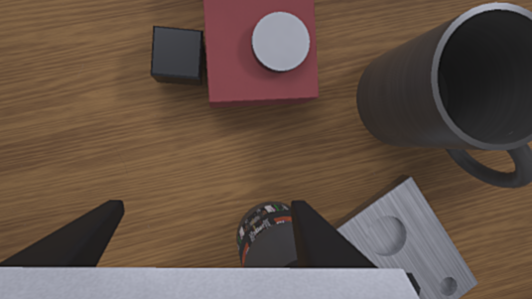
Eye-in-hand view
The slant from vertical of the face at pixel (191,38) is 90°.
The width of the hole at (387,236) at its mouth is 2.9 cm.
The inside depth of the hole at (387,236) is 0.6 cm.
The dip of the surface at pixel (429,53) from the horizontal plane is 90°.
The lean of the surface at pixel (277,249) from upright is 31°.
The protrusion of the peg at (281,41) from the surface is 0.9 cm.
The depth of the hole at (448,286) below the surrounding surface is 0.6 cm.
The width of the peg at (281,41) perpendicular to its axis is 3.3 cm.
